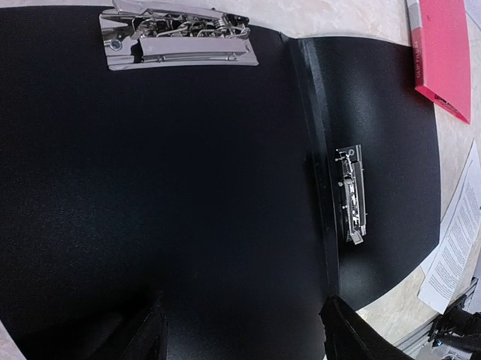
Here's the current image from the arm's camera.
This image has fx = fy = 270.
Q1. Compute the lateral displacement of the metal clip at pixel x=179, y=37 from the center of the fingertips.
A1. left: 0.042 m

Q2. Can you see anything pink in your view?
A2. Yes, there is a pink folder or binder at the top right.

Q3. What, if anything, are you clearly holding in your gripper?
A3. Nothing that can be clearly seen

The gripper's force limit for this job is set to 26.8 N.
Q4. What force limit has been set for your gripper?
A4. 26.8 N

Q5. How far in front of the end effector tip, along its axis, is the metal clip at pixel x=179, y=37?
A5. 0.115 m

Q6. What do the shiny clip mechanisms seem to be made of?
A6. Silvery metal

